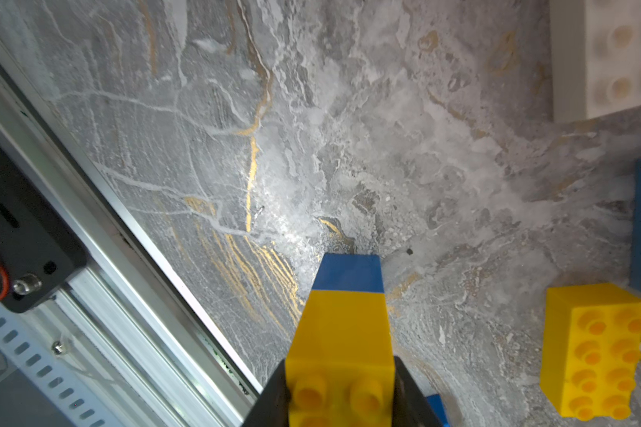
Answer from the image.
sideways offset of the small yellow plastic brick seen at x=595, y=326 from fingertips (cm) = right: 12.4
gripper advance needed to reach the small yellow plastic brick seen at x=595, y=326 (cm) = 3.1
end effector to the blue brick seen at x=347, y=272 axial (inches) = 1.6
